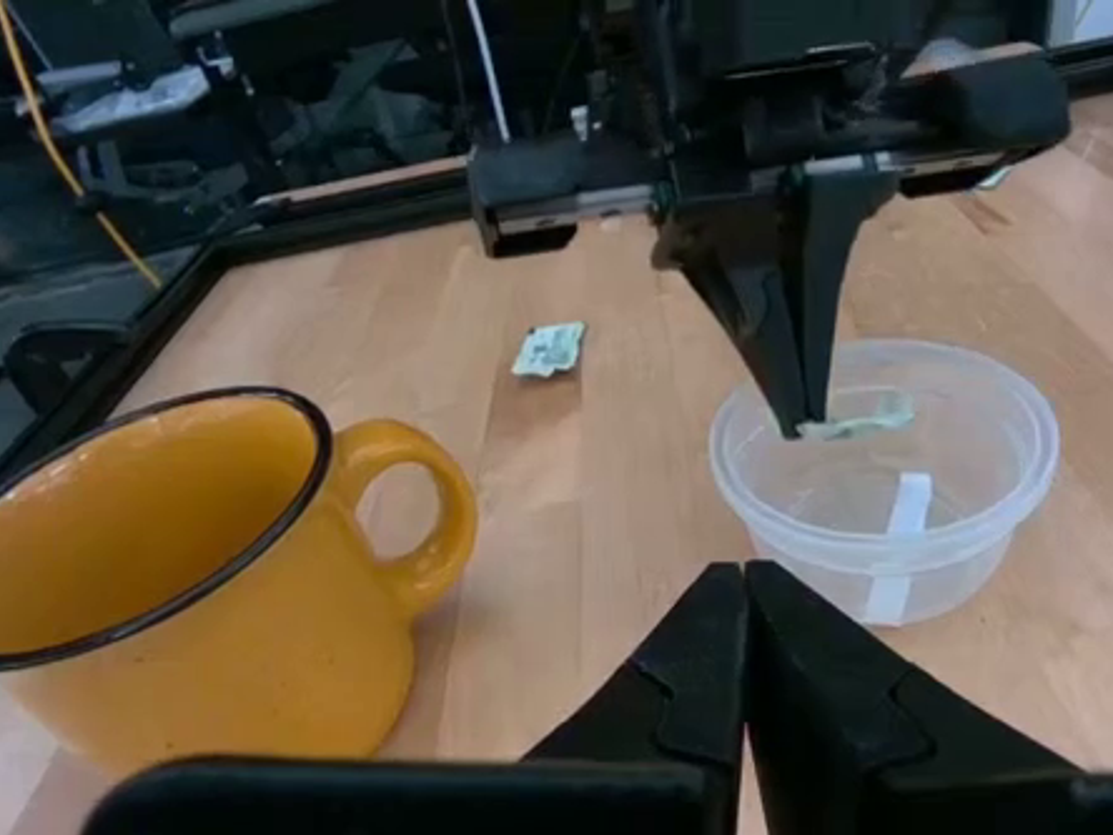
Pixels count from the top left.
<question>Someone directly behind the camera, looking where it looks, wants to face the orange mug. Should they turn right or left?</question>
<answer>left</answer>
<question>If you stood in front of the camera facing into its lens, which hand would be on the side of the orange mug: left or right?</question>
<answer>right</answer>
